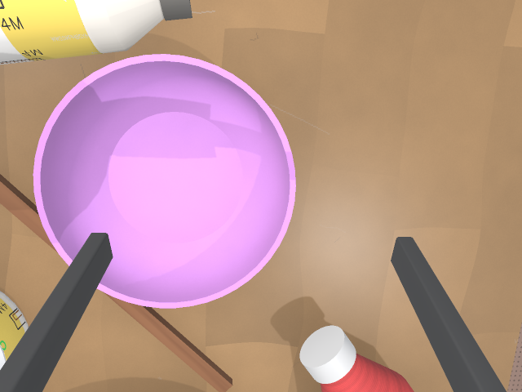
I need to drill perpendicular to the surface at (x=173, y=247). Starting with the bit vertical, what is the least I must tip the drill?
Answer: 33 degrees
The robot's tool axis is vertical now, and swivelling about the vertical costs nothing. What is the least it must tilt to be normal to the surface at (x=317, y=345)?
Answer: 90 degrees
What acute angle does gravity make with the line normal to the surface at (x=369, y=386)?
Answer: 40 degrees
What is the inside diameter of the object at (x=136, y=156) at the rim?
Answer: 0.12m
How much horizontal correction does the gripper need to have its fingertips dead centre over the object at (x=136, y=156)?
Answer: 0.04m
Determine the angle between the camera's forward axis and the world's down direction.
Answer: 12 degrees
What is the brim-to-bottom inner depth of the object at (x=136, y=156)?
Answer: 0.03m
